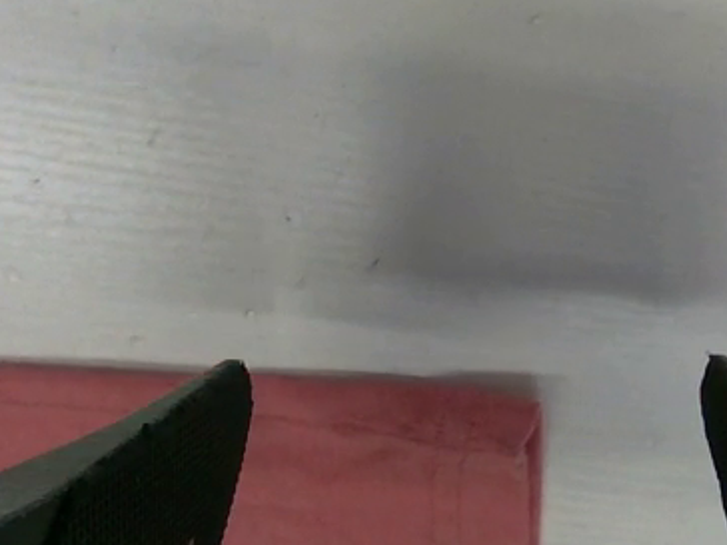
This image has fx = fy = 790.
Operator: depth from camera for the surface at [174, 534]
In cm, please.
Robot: Its depth is about 11.6 cm.
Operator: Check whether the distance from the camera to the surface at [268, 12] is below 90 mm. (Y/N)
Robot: N
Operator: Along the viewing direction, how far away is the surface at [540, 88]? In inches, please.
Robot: Depth: 5.5 in.
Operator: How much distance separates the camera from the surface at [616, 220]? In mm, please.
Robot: The camera is 150 mm from the surface at [616, 220].
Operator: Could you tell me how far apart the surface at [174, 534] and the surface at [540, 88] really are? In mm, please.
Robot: I get 94 mm.
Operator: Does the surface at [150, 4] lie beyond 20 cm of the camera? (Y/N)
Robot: N
